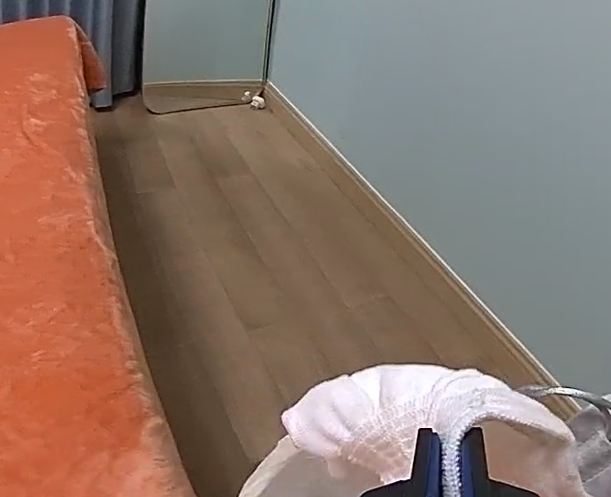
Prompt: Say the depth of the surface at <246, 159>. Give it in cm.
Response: Its depth is about 170.6 centimetres.

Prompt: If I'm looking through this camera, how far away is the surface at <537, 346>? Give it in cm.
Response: 104.8 centimetres or so.

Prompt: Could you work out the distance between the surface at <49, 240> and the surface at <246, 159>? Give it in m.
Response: About 1.185 metres, straight-line.

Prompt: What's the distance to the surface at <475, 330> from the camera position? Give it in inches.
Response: Depth: 46.5 inches.

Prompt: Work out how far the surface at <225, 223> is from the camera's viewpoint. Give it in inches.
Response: About 56.2 inches.

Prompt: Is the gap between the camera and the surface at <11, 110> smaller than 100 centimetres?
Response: yes

